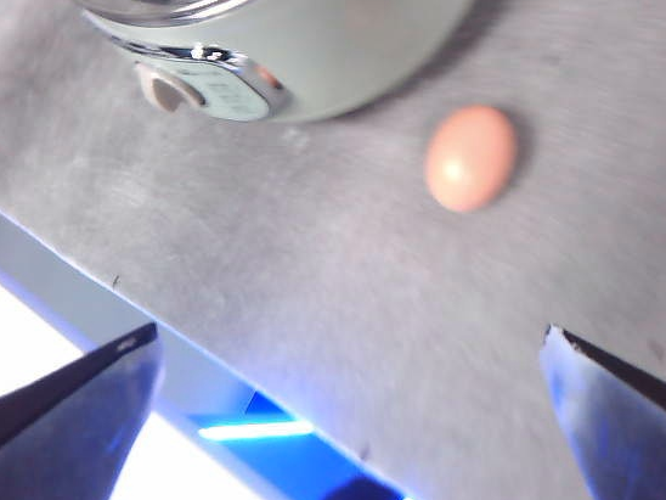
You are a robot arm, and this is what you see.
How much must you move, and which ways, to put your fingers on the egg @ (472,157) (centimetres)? right by 6.2 centimeters, then up by 0.4 centimeters, then forward by 16.8 centimeters
